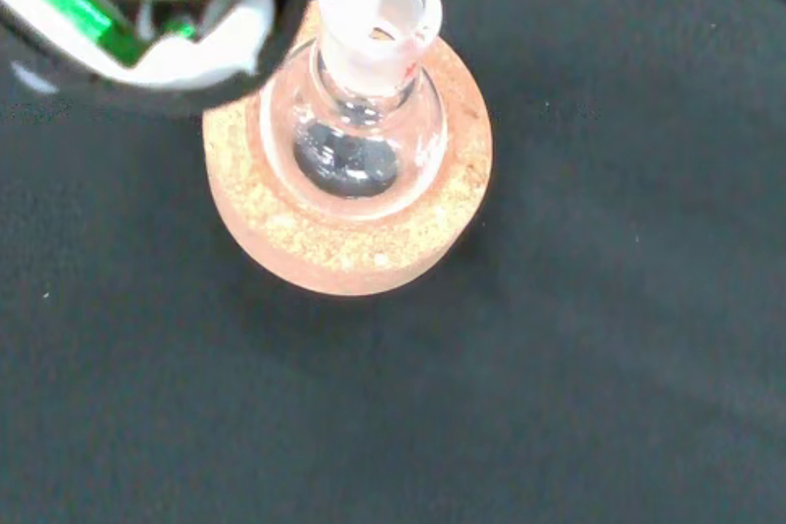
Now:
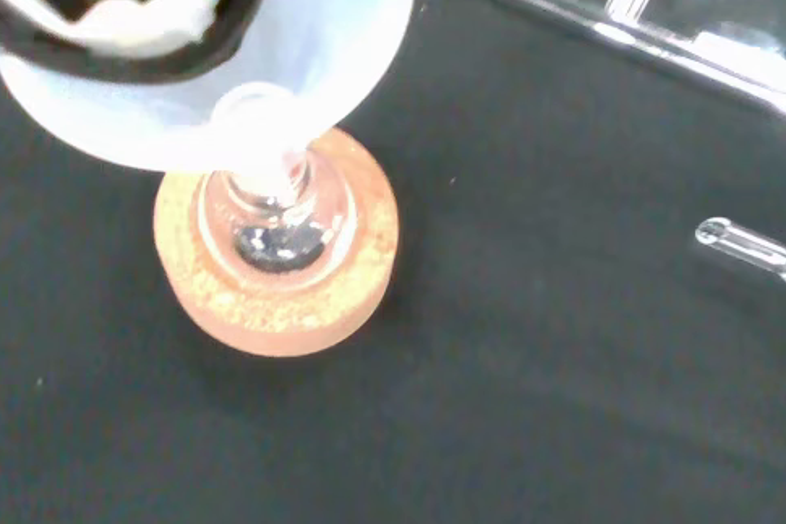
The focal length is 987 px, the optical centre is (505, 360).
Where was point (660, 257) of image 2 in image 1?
[775, 221]
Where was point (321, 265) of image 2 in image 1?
[398, 193]
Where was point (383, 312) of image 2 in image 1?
[456, 252]
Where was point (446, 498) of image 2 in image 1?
[510, 478]
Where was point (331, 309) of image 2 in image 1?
[408, 247]
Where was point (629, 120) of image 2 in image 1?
[756, 56]
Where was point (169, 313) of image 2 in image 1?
[208, 228]
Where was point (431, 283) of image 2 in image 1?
[515, 224]
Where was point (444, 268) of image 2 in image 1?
[531, 208]
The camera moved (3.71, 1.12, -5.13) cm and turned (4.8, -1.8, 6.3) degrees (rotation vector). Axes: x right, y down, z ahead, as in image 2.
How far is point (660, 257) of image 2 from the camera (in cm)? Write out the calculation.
Match in image 1: (775, 221)
Lens distortion: small
Without the rotation = (775, 221) rotated by (-4.8, 1.8, -6.3) degrees = (793, 273)
Parallax in x = 793 - 660 = 133 px
Pixels from centre = 793 - 505 = 288 px
Depth = (focal length * move right - pixels from centre * move ahead) / parallax = (987 * 3.71 - 288 * (-5.13)) / 133 = (3661.77 - (-1477.44)) / 133 = 5139.21 / 133 = 38.6 cm
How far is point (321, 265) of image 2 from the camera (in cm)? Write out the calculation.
Match in image 1: (398, 193)
Lens distortion: small
Without the rotation = (398, 193) rotated by (-4.8, 1.8, -6.3) degrees = (417, 288)
Parallax in x = 417 - 321 = 96 px
Pixels from centre = 417 - 505 = -88 px
Depth = (focal length * move right - pixels from centre * move ahead) / parallax = (987 * 3.71 - (-88) * (-5.13)) / 96 = (3661.77 - 451.44) / 96 = 3210.33 / 96 = 33.4 cm
